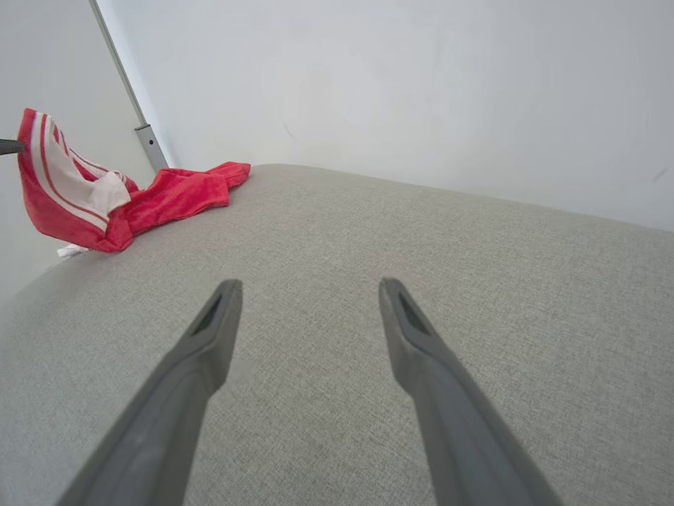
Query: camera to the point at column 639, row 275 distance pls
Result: 23.4 centimetres
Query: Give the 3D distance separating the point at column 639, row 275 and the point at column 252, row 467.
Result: 27.7 centimetres
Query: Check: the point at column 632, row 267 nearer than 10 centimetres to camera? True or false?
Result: false
